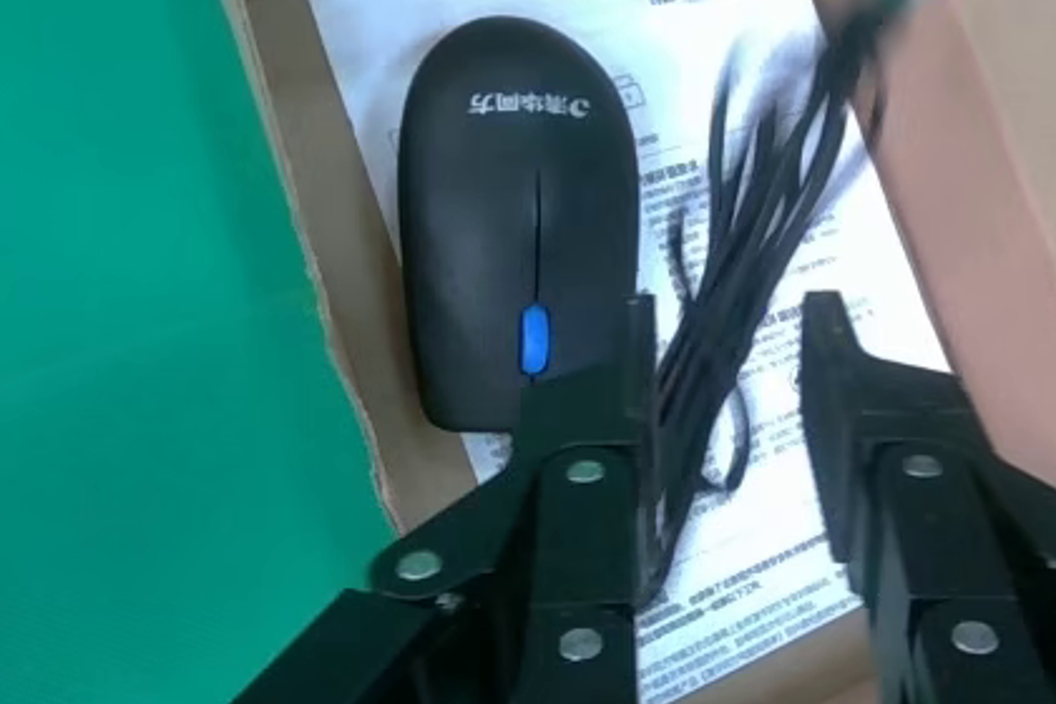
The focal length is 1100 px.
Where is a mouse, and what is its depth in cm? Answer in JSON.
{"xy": [519, 220], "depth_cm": 26.3}
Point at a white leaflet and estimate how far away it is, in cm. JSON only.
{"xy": [702, 8], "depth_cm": 31.8}
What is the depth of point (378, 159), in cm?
28.2
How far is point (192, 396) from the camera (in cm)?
26.2
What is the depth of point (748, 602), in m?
0.298
